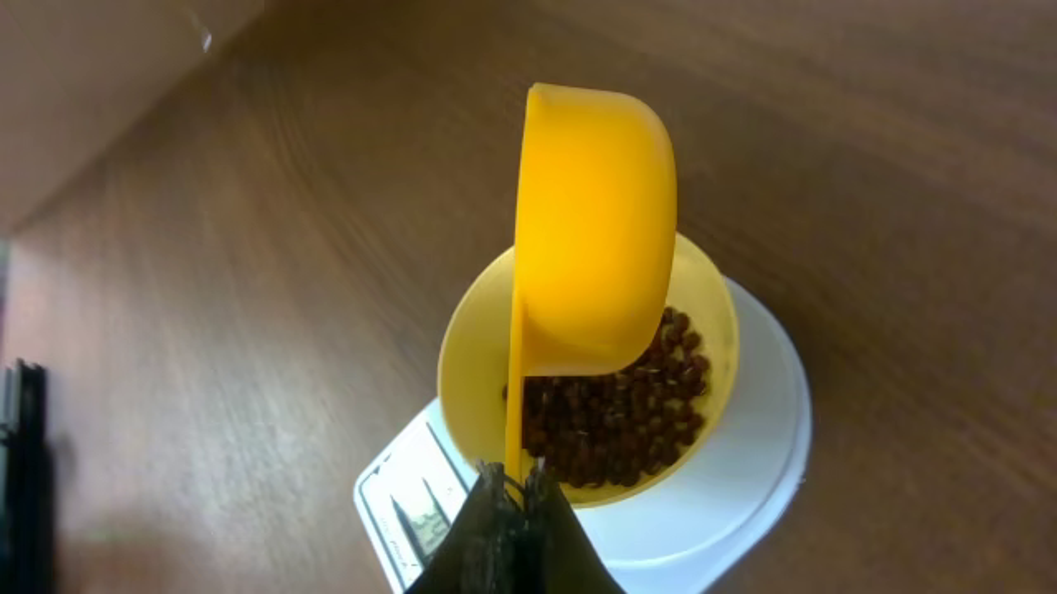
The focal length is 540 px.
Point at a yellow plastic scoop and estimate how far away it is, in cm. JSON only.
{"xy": [597, 187], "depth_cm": 10.3}
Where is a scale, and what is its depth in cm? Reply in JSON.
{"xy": [669, 535], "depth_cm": 20.4}
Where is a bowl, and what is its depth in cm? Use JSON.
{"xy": [474, 347], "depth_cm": 24.2}
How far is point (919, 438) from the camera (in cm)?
21.9
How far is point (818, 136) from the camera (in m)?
0.307
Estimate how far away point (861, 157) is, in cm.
29.0
